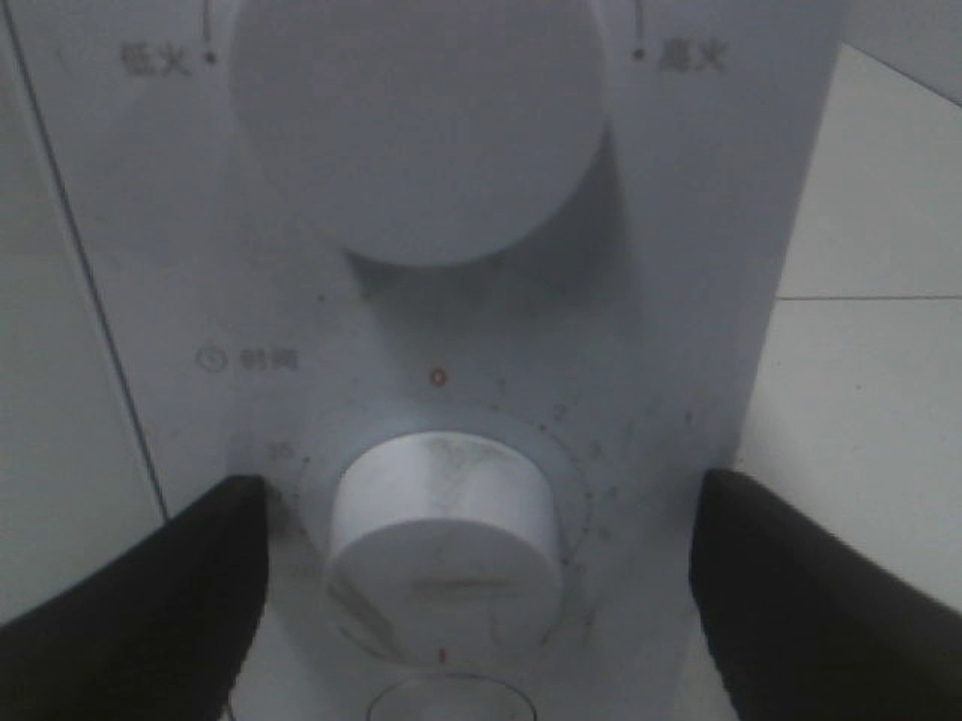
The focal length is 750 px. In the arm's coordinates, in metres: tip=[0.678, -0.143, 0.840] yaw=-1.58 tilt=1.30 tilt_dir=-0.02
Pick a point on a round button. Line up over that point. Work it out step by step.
Round button: at (444, 699)
Where the gripper would land: (482, 526)
Error right in the picture ≈ -0.005 m
Error up in the picture ≈ 0.001 m
Picture right, in the arm's axes = (cos(yaw), sin(yaw)) = (cos(-1.58), sin(-1.58)) = (-0.009, -1.000)
Picture up, in the arm's axes = (-sin(yaw), cos(yaw)) = (1.000, -0.009)
Move = error right * picture right + error up * picture up = -0.005 * (-0.009, -1.000) + 0.001 * (1.000, -0.009) = (0.001, 0.005) m
New position = tip + move = (0.678, -0.143) + (0.001, 0.005) = (0.679, -0.138) m
Length of the move = sqrt(0.001^2 + 0.005^2) = 0.005 m
Lined up to begin with (within 0.02 m)? 0.005 < 0.02, so yes
